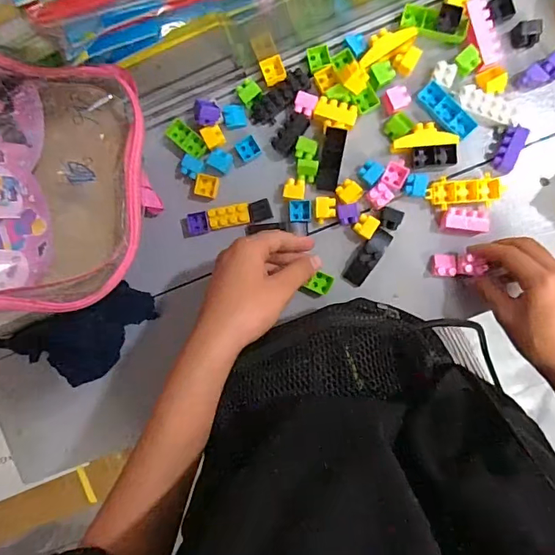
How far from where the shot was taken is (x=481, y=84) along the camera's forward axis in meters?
0.431

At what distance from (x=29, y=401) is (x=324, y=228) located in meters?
0.358

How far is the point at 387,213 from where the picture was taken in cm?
42.8

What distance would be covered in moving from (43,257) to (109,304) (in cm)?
8.6

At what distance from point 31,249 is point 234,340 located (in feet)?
0.661

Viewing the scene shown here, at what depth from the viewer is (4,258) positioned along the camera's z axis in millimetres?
363

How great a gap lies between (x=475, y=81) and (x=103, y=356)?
450 mm

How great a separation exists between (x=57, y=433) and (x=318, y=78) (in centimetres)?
45.6

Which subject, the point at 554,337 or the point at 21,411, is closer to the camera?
the point at 554,337

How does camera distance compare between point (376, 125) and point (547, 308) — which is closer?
point (547, 308)

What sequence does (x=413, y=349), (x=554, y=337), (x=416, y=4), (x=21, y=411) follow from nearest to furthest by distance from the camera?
1. (x=413, y=349)
2. (x=554, y=337)
3. (x=416, y=4)
4. (x=21, y=411)

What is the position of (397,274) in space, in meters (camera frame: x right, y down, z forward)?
(0.119, -0.003, 0.451)

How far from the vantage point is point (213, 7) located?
15.94 inches

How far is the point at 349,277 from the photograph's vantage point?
45.0cm

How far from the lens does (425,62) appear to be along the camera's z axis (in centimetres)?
44.4

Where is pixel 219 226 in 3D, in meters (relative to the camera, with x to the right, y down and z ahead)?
(-0.056, -0.050, 0.444)

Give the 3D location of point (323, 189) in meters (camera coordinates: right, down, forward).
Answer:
(0.044, -0.086, 0.443)

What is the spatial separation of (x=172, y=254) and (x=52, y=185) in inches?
5.15

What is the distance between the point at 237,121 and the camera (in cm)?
44.7

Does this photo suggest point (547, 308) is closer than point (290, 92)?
Yes

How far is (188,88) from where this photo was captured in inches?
18.01

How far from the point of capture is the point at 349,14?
16.89 inches

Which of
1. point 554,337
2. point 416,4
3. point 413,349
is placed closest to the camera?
point 413,349
